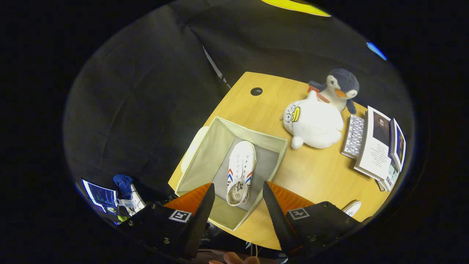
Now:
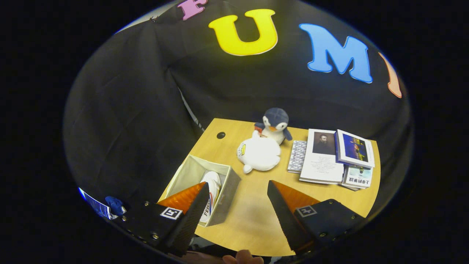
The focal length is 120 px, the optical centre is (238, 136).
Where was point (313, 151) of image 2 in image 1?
[373, 135]
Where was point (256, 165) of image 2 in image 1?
[310, 139]
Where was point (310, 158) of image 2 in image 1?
[370, 143]
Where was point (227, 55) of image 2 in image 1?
[269, 6]
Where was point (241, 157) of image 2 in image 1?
[291, 125]
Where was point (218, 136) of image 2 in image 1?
[253, 92]
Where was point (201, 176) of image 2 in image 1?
[228, 149]
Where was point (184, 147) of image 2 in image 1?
[206, 107]
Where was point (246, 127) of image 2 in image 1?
[290, 85]
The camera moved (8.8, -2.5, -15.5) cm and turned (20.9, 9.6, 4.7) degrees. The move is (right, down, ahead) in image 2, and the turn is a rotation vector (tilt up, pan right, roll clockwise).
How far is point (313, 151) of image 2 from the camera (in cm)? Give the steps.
In image 1: (373, 135)
Lens distortion: too large to triangulate
Depth ≈ 40.1 cm
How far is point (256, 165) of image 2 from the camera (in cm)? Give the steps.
In image 1: (310, 139)
Lens distortion: too large to triangulate
Depth ≈ 45.4 cm
